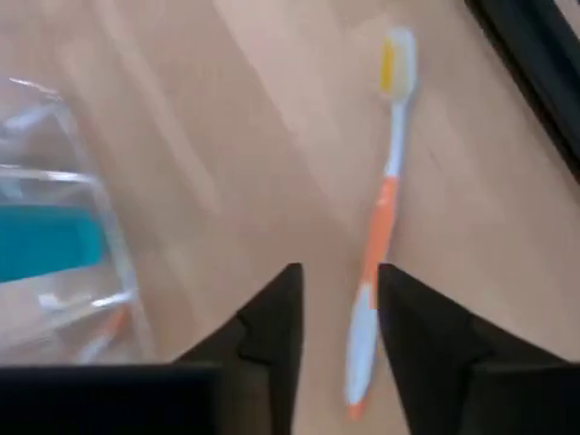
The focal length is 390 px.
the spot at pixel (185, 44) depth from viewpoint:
20.9 centimetres.
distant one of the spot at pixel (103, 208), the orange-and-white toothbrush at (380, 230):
The spot at pixel (103, 208).
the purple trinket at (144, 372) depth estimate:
Not visible.
